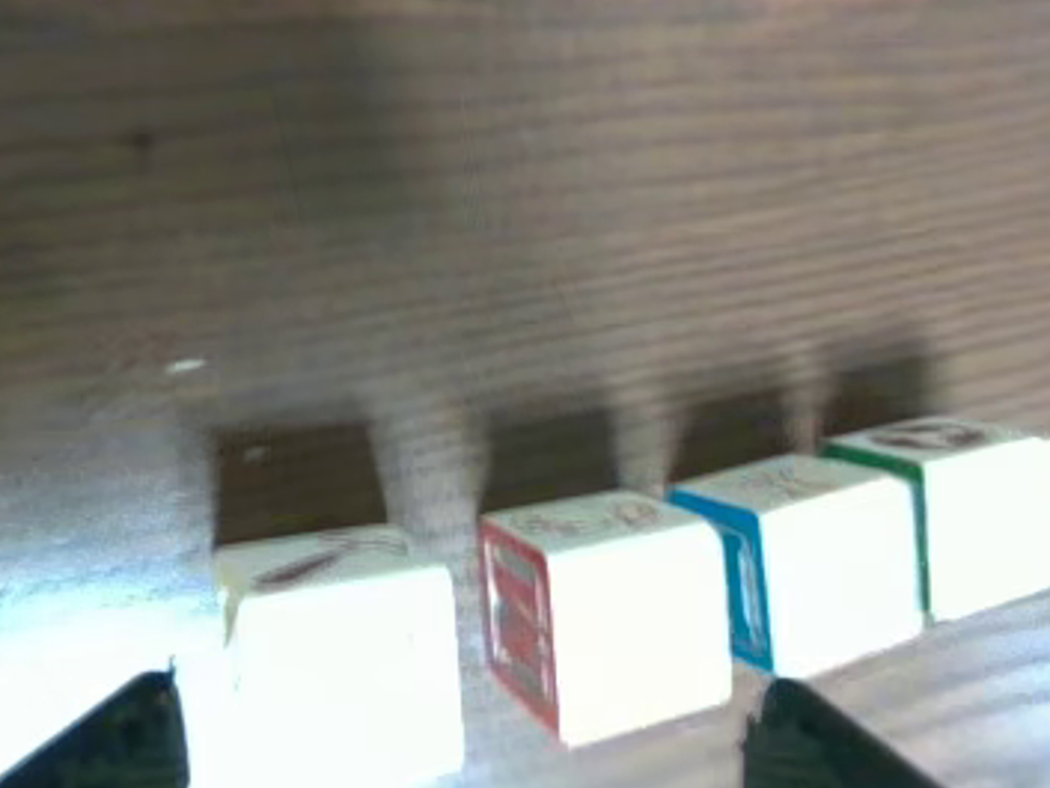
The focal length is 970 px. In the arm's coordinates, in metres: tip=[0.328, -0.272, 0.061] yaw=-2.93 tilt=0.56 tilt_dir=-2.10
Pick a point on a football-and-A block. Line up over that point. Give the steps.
Football-and-A block: pixel (337, 602)
Spot straight below the gripper: (349, 619)
Gap right in the image ≈ -0.002 m
Gap up in the image ≈ 0.002 m
Image right, in the arm's axes = (cos(yaw), sin(yaw)) = (cos(-2.93), sin(-2.93)) = (-0.978, -0.210)
Image up, in the arm's axes = (-sin(yaw), cos(yaw)) = (0.210, -0.978)
Move = gap right · image right + gap up · image up = -0.002 · (-0.978, -0.210) + 0.002 · (0.210, -0.978) = (0.002, -0.002) m
New position = tip + move = (0.328, -0.272) + (0.002, -0.002) = (0.330, -0.274) m
Length of the move = √(0.002² + (-0.002)²) = 0.003 m
Lined up already (within 0.02 m)? 0.003 < 0.02, so yes
